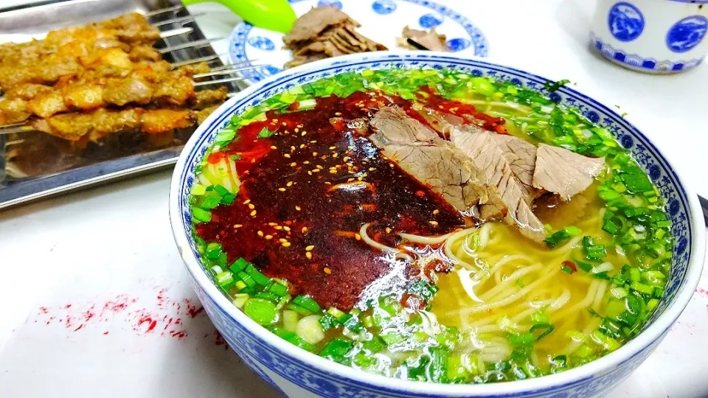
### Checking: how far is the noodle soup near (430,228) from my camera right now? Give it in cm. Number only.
29.1

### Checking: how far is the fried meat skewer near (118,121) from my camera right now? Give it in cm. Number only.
39.7

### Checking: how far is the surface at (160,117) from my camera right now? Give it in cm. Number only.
40.2

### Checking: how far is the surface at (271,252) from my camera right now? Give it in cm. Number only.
27.6

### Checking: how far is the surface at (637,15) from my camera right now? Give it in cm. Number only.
46.6

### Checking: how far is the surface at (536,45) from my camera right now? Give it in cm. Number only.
54.7

